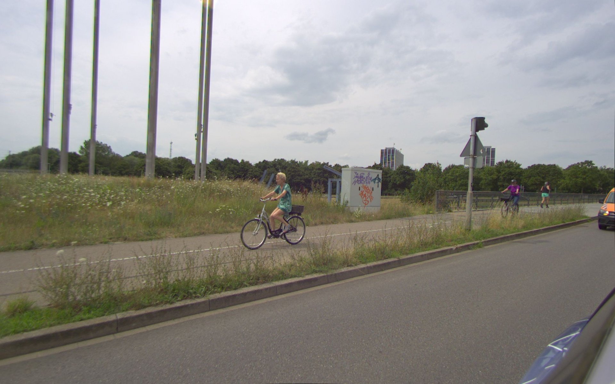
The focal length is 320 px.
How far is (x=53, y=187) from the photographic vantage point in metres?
12.2

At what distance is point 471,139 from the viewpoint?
9641 millimetres

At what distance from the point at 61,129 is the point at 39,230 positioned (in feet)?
27.8

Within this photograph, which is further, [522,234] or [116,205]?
[116,205]

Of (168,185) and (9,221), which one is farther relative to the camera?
(168,185)

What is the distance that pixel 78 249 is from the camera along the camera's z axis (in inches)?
246

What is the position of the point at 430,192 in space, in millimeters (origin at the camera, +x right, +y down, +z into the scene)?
(8015, 272, 19994)

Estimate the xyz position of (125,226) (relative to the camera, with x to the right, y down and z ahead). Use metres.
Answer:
(-4.33, 0.89, 7.75)

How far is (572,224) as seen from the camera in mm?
14079

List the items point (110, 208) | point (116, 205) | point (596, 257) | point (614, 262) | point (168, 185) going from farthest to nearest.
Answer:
point (168, 185), point (116, 205), point (110, 208), point (596, 257), point (614, 262)

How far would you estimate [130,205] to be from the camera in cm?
1063

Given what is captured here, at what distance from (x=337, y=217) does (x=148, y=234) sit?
6.45 meters

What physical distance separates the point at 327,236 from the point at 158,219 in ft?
15.8

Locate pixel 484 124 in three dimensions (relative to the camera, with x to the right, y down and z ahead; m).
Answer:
(5.47, -1.85, 9.59)

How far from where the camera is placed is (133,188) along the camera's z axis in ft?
41.8

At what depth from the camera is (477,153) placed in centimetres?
953

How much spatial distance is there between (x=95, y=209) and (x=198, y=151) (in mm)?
11345

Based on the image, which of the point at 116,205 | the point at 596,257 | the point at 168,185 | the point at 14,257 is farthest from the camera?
the point at 168,185

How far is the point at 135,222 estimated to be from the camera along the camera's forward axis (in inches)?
352

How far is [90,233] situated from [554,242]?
493 inches

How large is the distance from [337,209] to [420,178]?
9.61 meters

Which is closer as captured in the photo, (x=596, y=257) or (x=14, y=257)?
(x=14, y=257)

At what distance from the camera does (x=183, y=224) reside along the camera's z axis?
9.17m
